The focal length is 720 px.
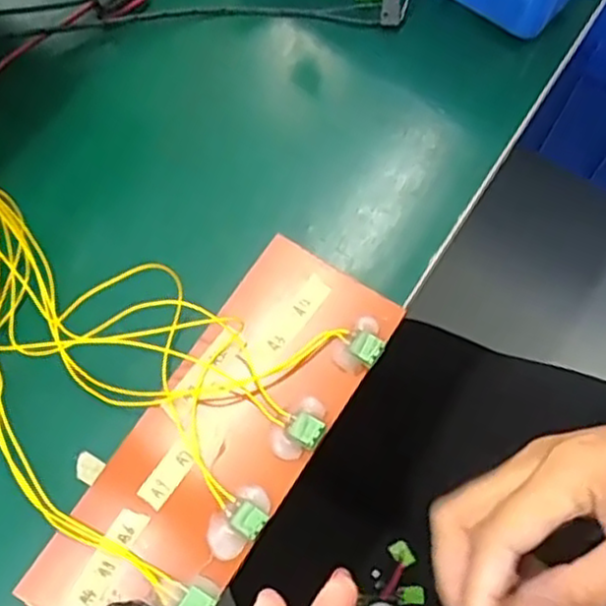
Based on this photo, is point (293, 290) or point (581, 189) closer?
point (293, 290)

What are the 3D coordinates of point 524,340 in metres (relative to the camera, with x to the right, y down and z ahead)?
(0.373, 0.065, 1.221)

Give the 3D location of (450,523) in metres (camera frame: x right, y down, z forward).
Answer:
(0.063, 0.094, 0.304)

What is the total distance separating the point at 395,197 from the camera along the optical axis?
367 mm

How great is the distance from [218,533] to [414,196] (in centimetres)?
19.0

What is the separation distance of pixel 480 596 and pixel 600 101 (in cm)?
93.8

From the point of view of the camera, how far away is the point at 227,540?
0.295 meters

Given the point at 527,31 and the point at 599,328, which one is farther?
the point at 599,328

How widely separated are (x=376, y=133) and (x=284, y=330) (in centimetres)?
12.3

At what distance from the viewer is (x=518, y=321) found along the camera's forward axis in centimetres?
122.8

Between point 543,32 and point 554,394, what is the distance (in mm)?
277

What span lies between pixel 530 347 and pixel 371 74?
0.908 m

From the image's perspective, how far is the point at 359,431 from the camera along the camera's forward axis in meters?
0.554

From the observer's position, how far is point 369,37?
1.333 ft

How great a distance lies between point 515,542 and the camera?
0.277 meters

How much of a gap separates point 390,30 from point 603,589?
11.71 inches

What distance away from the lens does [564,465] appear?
285 mm

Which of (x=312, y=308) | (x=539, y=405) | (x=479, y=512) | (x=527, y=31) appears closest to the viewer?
(x=479, y=512)

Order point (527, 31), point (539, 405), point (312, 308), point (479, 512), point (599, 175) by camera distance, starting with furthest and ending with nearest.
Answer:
point (599, 175)
point (539, 405)
point (527, 31)
point (312, 308)
point (479, 512)

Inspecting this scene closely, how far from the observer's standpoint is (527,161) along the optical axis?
1199 millimetres

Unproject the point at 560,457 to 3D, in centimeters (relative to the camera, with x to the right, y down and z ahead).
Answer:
(10.2, 6.2, 28.7)

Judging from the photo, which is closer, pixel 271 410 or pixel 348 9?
pixel 271 410

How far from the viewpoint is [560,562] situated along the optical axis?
0.299 meters
